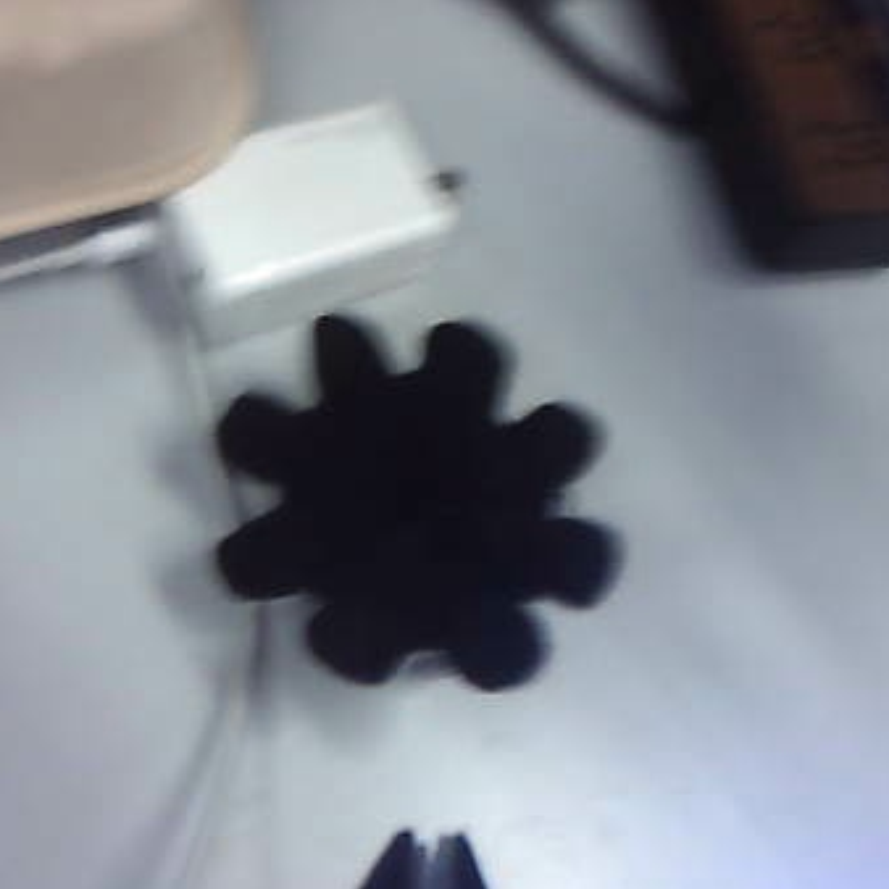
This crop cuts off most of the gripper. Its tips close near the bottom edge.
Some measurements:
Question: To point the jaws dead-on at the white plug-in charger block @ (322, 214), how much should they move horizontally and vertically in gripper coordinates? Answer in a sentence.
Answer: The sideways and vertical offset from the gripper's axis to the white plug-in charger block @ (322, 214) is 4.9 cm left and 3.1 cm down.

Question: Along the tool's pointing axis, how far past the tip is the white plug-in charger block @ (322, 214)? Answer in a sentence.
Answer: Ignoring sideways offset, the white plug-in charger block @ (322, 214) is ahead of the fingertips along the approach axis by 21.8 cm.

